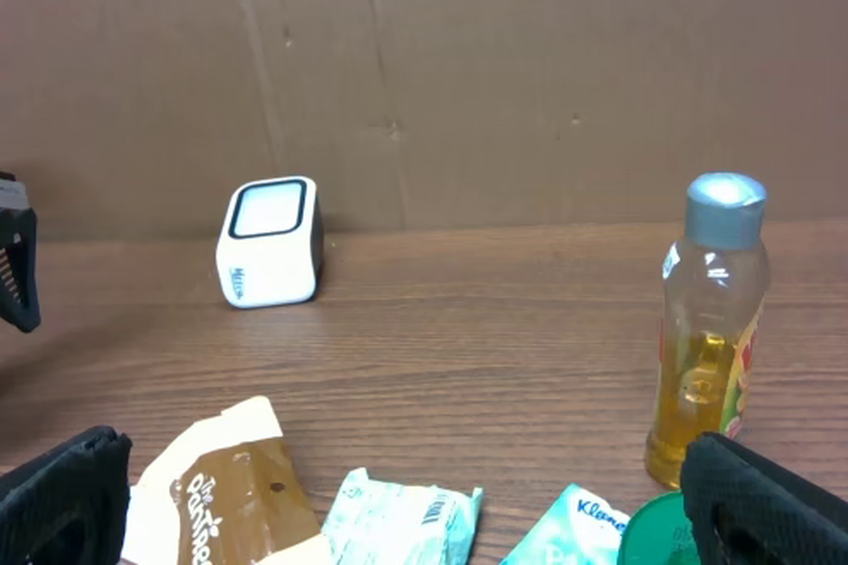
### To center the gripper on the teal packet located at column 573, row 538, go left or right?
right

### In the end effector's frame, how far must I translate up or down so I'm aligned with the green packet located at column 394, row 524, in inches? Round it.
6 in down

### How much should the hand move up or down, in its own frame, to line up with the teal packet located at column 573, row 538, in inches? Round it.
6 in down

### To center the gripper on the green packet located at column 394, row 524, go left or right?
left

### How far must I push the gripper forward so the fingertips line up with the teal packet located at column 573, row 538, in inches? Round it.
4 in

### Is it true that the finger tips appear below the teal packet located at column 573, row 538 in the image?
no

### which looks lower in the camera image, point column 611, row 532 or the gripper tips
point column 611, row 532

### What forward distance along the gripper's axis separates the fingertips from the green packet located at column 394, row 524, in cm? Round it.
12 cm

